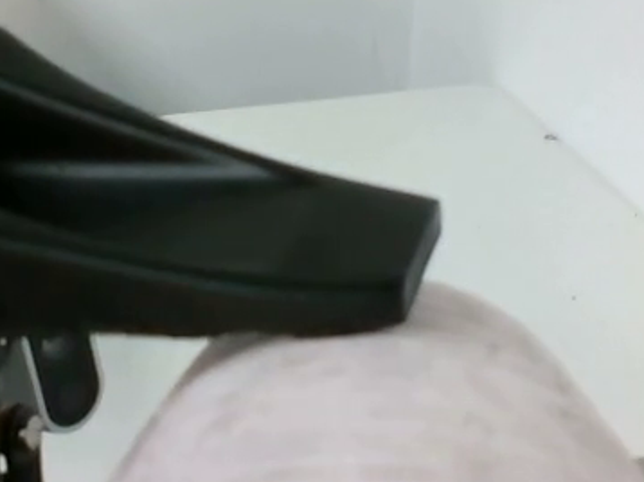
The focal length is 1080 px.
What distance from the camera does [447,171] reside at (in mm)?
879

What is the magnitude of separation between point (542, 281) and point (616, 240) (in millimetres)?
77

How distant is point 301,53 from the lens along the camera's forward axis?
3.551 ft

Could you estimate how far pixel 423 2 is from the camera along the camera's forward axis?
1.10 m

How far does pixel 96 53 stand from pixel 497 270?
481 millimetres

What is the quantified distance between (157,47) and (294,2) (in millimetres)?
137

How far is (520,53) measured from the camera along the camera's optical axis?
94.7 centimetres

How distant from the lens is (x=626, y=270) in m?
0.74

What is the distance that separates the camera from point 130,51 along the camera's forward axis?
3.401 ft

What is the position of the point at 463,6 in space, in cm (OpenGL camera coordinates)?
(12.6, 21.2, -102.4)

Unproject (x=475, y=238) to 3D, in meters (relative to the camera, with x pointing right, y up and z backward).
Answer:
(0.107, 0.001, -0.782)

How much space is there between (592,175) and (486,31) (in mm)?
198

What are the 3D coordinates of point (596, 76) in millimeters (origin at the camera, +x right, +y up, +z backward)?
(201, 121, -845)

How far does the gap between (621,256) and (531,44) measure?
0.24 meters

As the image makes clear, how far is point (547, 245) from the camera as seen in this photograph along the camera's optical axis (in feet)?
2.53

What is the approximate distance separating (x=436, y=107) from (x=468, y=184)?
15.8 cm

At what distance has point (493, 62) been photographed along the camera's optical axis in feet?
3.26

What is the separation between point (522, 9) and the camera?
931 millimetres
